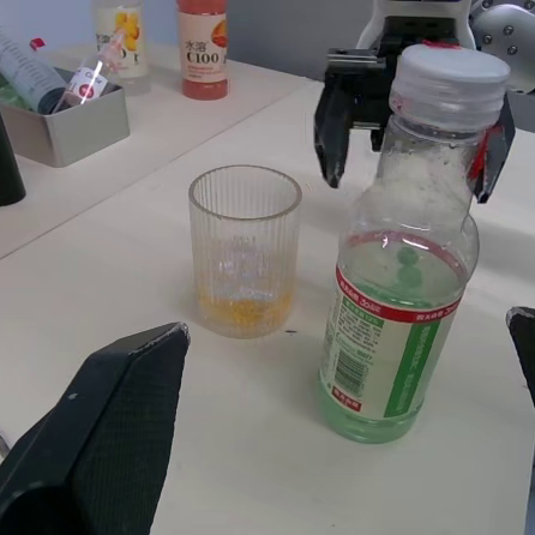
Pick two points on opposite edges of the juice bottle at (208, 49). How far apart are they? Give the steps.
Real size ≈ 5.7 cm
Edges: (182, 50), (226, 49)
Size in the image = √((226 - 182)² + (50 - 49)²) = 44 px
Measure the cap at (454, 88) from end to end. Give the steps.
Real size ≈ 3.8 cm
Edges: (396, 76), (503, 99)
Size in the image = √((503 - 396)² + (99 - 76)²) = 109 px
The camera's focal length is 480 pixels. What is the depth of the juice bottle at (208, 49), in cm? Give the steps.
Depth = focal length · real size / size in the image = 480 · 5.7 / 44 = 62.2 cm
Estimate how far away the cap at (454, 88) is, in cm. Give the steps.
Depth = focal length · real size / size in the image = 480 · 3.8 / 109 = 16.7 cm
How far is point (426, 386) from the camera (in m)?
0.25
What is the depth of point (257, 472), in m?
0.25
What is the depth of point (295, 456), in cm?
25.6
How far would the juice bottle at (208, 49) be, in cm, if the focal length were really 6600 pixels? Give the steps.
Depth = focal length · real size / size in the image = 6600 · 5.7 / 44 = 855.0 cm
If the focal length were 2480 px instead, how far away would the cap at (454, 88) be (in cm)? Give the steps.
Depth = focal length · real size / size in the image = 2480 · 3.8 / 109 = 86.5 cm
